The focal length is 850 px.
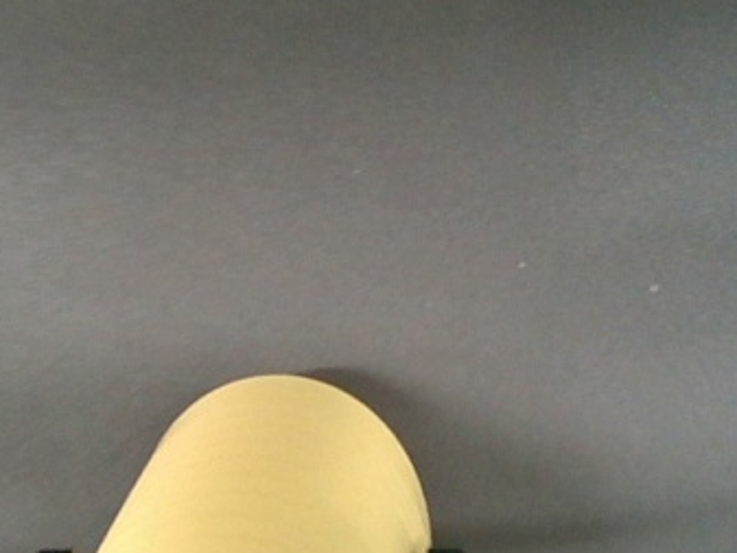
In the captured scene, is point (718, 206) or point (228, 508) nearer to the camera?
point (228, 508)

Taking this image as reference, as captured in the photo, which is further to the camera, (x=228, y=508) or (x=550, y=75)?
(x=550, y=75)

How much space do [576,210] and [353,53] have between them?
2.51 inches

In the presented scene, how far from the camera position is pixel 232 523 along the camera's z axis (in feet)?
0.424

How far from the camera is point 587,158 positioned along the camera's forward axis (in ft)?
0.663

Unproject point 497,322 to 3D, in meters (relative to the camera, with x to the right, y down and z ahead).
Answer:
(0.030, 0.011, 0.204)

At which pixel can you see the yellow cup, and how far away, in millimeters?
[263, 519], 131 millimeters

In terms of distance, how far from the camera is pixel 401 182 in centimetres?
20.2

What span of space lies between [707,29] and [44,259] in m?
0.165

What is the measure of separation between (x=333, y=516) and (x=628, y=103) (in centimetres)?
12.0

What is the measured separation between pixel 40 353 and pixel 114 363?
0.063 ft

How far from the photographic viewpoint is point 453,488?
0.679 feet

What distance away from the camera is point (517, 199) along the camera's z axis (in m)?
0.203

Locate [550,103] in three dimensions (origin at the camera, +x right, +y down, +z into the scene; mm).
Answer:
(41, -40, 201)

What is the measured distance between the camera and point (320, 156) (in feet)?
0.662

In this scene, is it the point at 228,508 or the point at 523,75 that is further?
the point at 523,75

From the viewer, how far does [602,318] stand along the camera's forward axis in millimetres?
204

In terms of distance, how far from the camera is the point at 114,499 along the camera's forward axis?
8.14 inches
